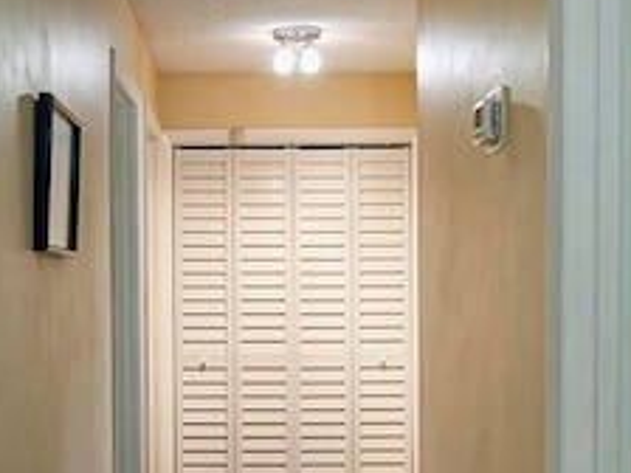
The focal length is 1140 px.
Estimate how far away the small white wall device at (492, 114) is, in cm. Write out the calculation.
Opposite edges: (493, 86), (491, 152)
True size ≈ 12.7 cm
Size in the image = √((493 − 491)² + (152 − 86)²) = 66 px
Distance = focal length × true size ÷ size in the image = 1140 × 12.7 ÷ 66 = 219.4 cm
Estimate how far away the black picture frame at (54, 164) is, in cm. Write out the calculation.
Opposite edges: (57, 98), (56, 255)
True size ≈ 33.8 cm
Size in the image = √((57 − 56)² + (255 − 98)²) = 157 px
Distance = focal length × true size ÷ size in the image = 1140 × 33.8 ÷ 157 = 245.4 cm
